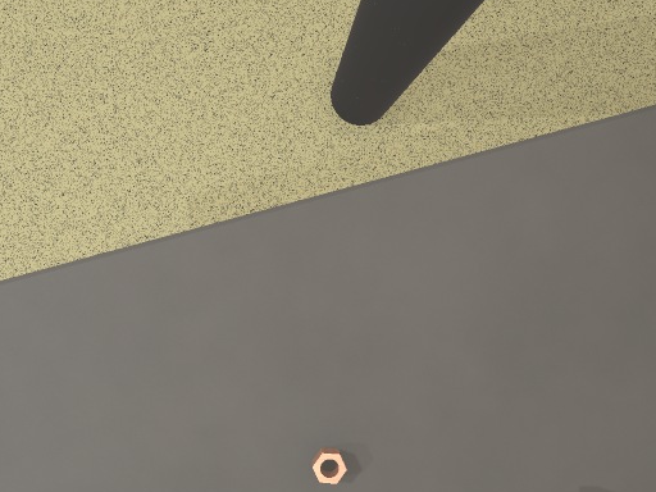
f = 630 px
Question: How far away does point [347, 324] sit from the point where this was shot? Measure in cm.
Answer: 27.2 centimetres

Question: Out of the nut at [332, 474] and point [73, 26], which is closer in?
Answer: the nut at [332, 474]

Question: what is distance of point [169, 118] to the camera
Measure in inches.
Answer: 36.3 inches

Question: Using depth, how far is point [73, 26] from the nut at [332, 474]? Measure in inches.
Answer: 33.5 inches

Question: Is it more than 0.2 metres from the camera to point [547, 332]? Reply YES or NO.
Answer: YES

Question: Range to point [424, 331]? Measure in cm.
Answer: 27.5 centimetres

